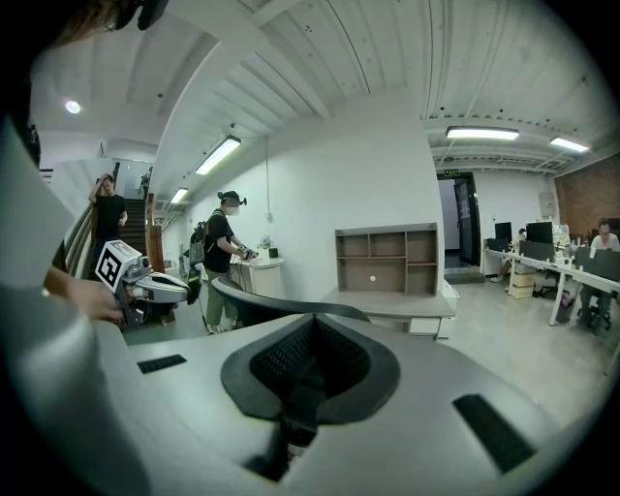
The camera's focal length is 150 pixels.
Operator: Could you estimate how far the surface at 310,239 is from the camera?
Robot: 175 cm
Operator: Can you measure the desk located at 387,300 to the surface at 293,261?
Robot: 121 cm
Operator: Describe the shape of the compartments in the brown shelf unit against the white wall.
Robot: The compartments are rectangular.
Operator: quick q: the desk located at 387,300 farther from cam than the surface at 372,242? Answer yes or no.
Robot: no
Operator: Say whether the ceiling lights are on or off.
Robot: Switched on
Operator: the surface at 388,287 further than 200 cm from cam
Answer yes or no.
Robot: no
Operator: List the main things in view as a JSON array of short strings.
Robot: ["people", "desks", "monitors", "shelf unit", "staircase", "ceiling lights", "backpack", "gripper with a black and white marker", "brick wall"]
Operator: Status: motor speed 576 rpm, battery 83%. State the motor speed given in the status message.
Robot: The motor speed is 576 rpm.
